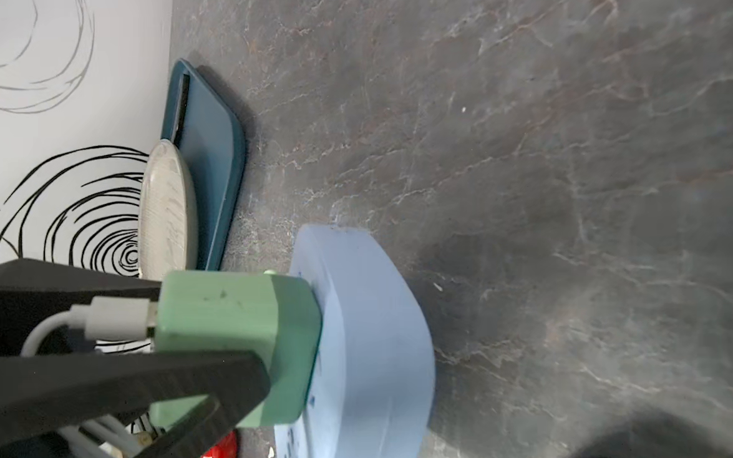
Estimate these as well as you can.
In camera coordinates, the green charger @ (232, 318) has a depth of 11.2 cm.
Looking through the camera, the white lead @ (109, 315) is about 11.3 cm away.
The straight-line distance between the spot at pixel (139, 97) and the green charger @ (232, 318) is 58.9 cm.
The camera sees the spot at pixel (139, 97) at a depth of 58.7 cm.
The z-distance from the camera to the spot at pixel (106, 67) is 55.7 cm.
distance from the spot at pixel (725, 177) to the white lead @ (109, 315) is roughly 17.1 cm
